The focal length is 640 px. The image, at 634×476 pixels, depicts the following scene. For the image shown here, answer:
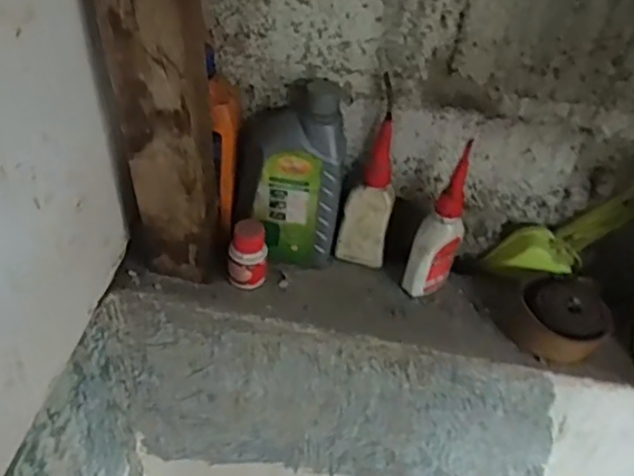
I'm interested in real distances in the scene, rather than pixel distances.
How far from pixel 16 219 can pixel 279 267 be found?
0.327 metres

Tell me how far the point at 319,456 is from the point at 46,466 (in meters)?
0.350

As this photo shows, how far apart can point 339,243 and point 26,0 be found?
415mm

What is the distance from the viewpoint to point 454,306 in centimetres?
72.3

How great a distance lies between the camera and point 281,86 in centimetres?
65.3

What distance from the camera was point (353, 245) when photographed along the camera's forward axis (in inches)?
28.49

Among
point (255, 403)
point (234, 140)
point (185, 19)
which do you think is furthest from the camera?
point (255, 403)

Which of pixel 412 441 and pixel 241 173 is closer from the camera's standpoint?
pixel 241 173

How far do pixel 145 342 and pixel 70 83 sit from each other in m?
0.334

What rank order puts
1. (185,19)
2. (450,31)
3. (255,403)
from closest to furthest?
(185,19) < (450,31) < (255,403)

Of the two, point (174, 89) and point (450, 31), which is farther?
point (450, 31)

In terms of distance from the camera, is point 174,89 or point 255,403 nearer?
point 174,89

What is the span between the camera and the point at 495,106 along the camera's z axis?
2.094 feet

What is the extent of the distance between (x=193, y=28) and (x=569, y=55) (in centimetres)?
33.8

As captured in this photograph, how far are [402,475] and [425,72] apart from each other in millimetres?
500

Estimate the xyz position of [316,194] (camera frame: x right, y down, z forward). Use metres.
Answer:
(-0.001, -0.044, 0.660)

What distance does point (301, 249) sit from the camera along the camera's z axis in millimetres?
711

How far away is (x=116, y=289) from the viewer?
681 millimetres

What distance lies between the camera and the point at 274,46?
0.624m

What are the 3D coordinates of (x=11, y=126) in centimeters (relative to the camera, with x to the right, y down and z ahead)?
(-21.0, -7.6, 42.7)

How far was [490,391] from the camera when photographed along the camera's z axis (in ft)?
2.264

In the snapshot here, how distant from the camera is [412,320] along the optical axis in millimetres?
694

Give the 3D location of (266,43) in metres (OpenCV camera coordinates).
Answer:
(-0.050, -0.191, 0.623)
